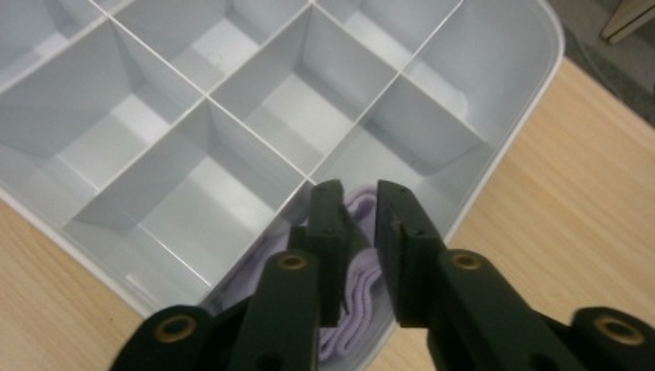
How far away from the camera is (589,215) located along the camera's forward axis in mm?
240

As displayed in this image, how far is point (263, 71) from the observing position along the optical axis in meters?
0.19

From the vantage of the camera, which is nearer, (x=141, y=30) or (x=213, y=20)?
(x=141, y=30)

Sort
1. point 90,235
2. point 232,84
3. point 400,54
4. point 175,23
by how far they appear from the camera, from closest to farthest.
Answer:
point 90,235
point 232,84
point 175,23
point 400,54

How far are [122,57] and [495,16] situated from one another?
21.4 centimetres

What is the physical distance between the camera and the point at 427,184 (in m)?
0.22

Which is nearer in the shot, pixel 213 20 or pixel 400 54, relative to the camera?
pixel 213 20

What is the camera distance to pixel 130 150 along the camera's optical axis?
0.649ft

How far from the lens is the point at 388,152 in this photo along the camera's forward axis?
0.740 feet

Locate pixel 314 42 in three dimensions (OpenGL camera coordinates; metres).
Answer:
(-0.008, 0.087, -0.205)

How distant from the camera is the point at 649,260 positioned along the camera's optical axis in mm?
240

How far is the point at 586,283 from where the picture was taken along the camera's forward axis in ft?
0.74

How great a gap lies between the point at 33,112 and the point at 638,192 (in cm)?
39.1

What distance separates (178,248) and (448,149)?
16.7 centimetres

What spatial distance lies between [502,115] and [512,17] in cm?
5.6

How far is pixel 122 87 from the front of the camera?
197mm

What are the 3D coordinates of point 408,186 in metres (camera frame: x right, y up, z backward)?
(0.054, -0.001, -0.223)
